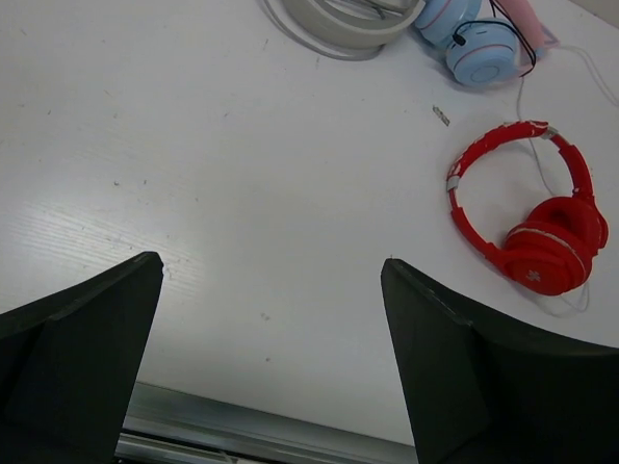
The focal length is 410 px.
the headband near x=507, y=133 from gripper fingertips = 448 mm
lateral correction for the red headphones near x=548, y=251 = right
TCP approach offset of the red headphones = 171 mm
